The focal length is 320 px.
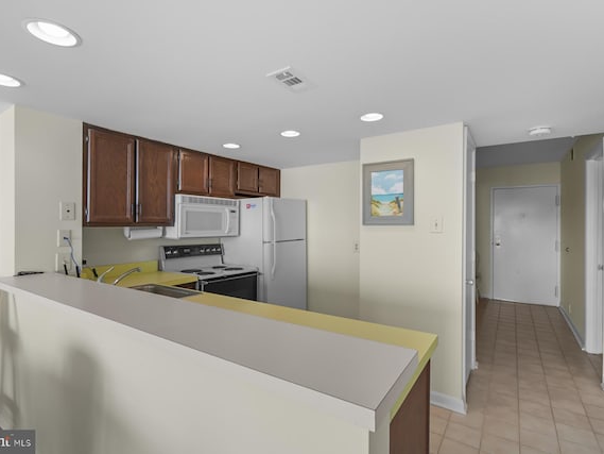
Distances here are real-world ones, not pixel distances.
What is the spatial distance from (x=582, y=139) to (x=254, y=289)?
13.2 feet

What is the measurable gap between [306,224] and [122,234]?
2091mm

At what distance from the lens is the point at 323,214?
4.02 metres

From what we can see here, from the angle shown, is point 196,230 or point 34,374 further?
point 196,230

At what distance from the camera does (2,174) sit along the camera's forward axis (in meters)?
2.14

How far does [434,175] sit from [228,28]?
1.80m

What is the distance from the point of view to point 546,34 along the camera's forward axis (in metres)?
1.22

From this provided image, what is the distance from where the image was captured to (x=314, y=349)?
0.89 m

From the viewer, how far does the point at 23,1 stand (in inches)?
41.2

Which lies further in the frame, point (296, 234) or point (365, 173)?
point (296, 234)

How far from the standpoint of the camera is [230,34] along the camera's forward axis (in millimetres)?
1233

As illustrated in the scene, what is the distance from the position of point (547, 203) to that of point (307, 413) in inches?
228

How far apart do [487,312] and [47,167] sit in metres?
5.46

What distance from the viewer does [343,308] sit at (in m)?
3.88

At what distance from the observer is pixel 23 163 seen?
2.02 m

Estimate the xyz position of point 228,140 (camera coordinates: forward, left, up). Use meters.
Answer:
(2.81, 0.65, 0.76)

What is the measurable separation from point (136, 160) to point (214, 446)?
7.85 feet

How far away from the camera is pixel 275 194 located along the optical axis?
4.21m

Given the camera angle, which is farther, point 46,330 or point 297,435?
point 46,330

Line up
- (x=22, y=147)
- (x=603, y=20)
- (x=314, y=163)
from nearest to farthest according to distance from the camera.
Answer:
(x=603, y=20) < (x=22, y=147) < (x=314, y=163)

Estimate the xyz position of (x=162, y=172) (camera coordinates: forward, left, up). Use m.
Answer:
(2.87, 1.26, 0.49)

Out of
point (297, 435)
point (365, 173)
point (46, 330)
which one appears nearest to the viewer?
point (297, 435)

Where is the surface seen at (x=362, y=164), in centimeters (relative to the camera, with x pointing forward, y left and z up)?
(270, -52, 53)
